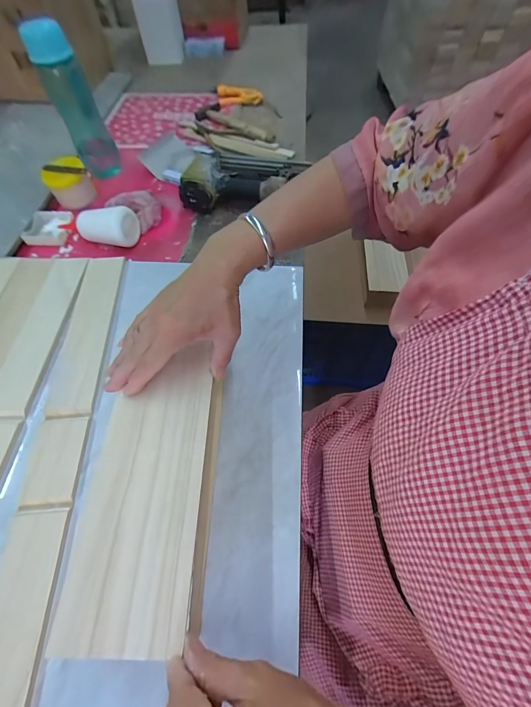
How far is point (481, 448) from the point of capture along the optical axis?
5.88 inches

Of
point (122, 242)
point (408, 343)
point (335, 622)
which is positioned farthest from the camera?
point (122, 242)

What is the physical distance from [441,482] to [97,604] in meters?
0.265

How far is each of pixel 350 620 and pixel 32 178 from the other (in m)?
0.911

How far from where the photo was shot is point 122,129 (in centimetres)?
79.2

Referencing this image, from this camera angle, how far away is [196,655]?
0.733 feet

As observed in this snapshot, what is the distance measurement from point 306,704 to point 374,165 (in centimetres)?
41.1

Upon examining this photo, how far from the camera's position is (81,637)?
0.230 m

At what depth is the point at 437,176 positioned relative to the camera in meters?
0.242

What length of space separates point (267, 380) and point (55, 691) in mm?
335

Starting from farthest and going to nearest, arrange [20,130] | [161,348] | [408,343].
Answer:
[20,130] → [161,348] → [408,343]

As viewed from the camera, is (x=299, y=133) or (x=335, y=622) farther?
(x=299, y=133)

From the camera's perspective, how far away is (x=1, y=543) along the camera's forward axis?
0.314 m

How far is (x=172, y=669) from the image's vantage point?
22.1 cm

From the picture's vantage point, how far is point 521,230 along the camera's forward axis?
0.189 metres

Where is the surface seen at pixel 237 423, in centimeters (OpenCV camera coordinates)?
(-3.4, 8.5, 37.9)

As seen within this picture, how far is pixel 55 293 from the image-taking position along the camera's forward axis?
472 millimetres

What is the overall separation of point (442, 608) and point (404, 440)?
83 millimetres

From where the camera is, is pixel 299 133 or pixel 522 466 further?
pixel 299 133

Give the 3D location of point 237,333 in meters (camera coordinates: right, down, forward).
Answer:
(-0.029, -0.020, 0.314)

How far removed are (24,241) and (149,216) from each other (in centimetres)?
23.0

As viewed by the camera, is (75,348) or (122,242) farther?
(122,242)

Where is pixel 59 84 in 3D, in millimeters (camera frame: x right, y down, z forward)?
(-366, -478, 555)
